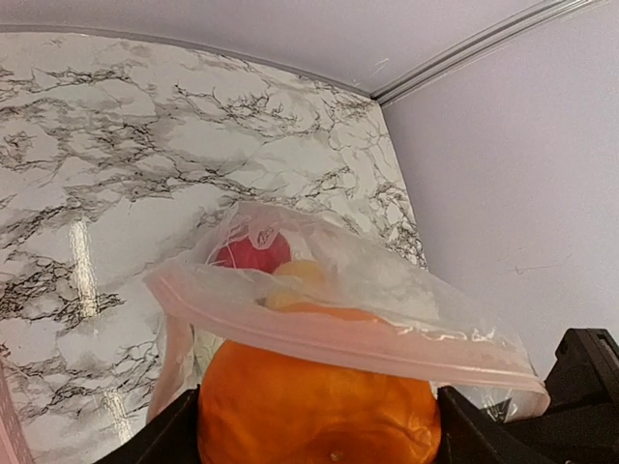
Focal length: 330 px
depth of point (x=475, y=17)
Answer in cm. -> Around 45.4 centimetres.
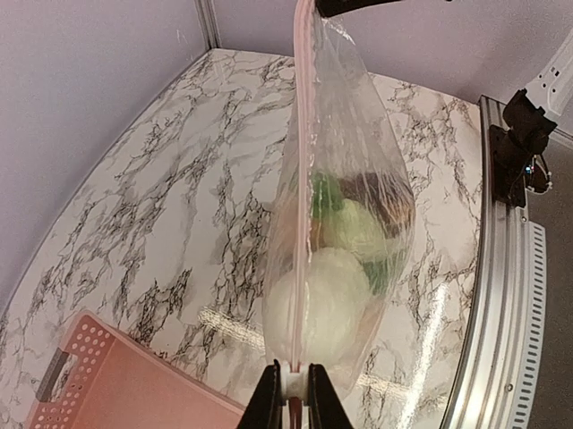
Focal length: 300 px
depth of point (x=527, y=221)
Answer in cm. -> Around 40.8 centimetres.
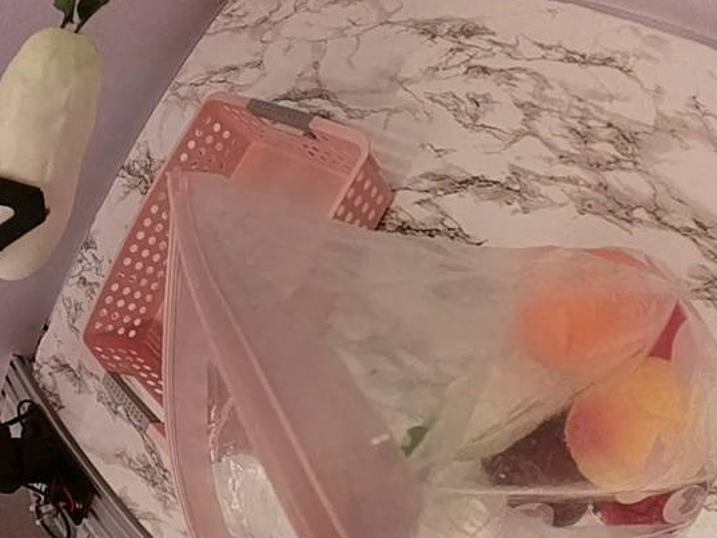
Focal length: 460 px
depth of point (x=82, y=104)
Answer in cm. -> Around 17.1 centimetres.
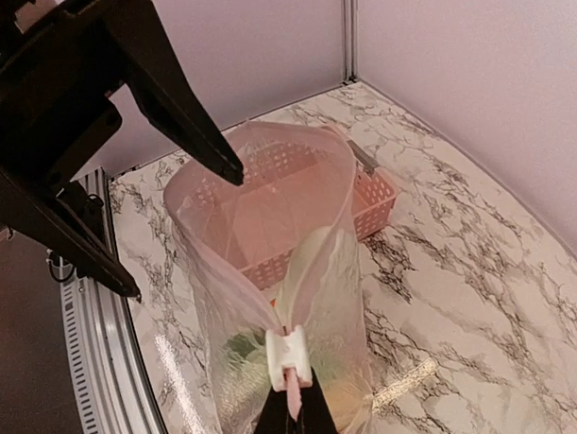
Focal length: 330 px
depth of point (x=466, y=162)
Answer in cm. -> Around 59.7 centimetres.
